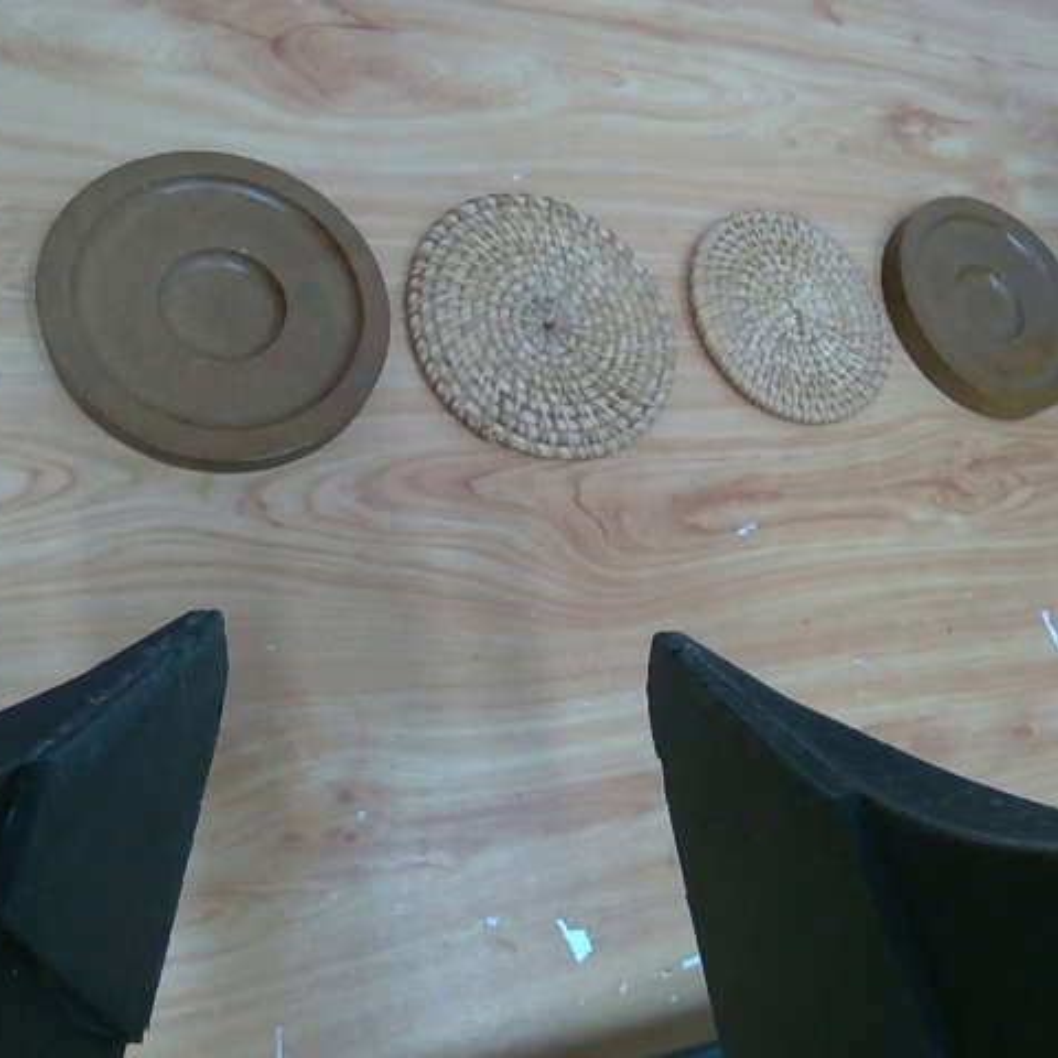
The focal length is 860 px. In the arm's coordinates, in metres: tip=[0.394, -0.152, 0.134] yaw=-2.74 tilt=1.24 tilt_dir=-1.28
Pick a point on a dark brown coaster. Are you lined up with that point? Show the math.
Dark brown coaster: at (212, 298)
Where the gripper would land, going straight down: (318, 728)
Gap right in the picture ≈ -0.046 m
Gap up in the picture ≈ 0.132 m
Picture right, in the arm's axes = (cos(yaw), sin(yaw)) = (cos(-2.74), sin(-2.74)) = (-0.920, -0.391)
Picture up, in the arm's axes = (-sin(yaw), cos(yaw)) = (0.391, -0.920)
Move = gap right × picture right + gap up × picture up = -0.046 × (-0.920, -0.391) + 0.132 × (0.391, -0.920) = (0.094, -0.103) m
New position = tip + move = (0.394, -0.152) + (0.094, -0.103) = (0.488, -0.255) m
Length of the move = √(0.094² + (-0.103)²) = 0.139 m
Lined up (within 0.02 m)? 0.139 ≥ 0.02, so no
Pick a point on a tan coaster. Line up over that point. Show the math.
Tan coaster: at (536, 318)
Where the gripper would land, going straight down: (318, 728)
Gap right in the picture ≈ 0.068 m
Gap up in the picture ≈ 0.149 m
Picture right, in the arm's axes = (cos(yaw), sin(yaw)) = (cos(-2.74), sin(-2.74)) = (-0.920, -0.391)
Picture up, in the arm's axes = (-sin(yaw), cos(yaw)) = (0.391, -0.920)
Move = gap right × picture right + gap up × picture up = 0.068 × (-0.920, -0.391) + 0.149 × (0.391, -0.920) = (-0.004, -0.164) m
New position = tip + move = (0.394, -0.152) + (-0.004, -0.164) = (0.390, -0.316) m
Length of the move = √((-0.004)² + (-0.164)²) = 0.164 m
Already lined up (within 0.02 m)? 0.164 ≥ 0.02, so no
